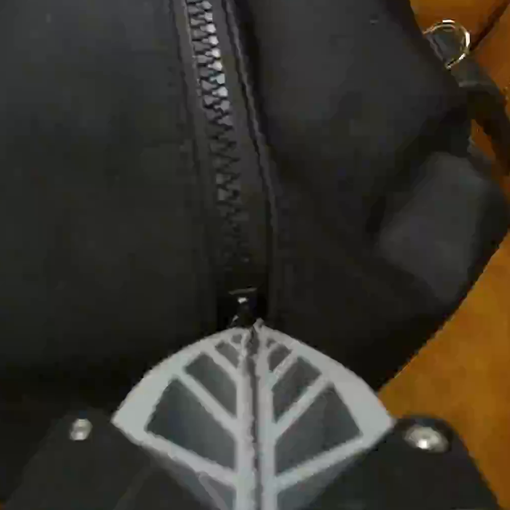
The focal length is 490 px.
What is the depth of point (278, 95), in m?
0.137
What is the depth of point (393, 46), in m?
0.155
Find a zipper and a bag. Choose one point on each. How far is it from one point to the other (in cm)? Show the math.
Zipper: pixel (204, 25), depth ≈ 13.1 cm
Bag: pixel (128, 101), depth ≈ 12.4 cm
Offset in the image plane ≈ 2.9 cm
Depth offset = 13.1 - 12.4 = 0.7 cm
Distance = √(offset in the image plane² + depth offset²) = √(2.9² + 0.7²) = 3.0 cm
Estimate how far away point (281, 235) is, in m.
0.124
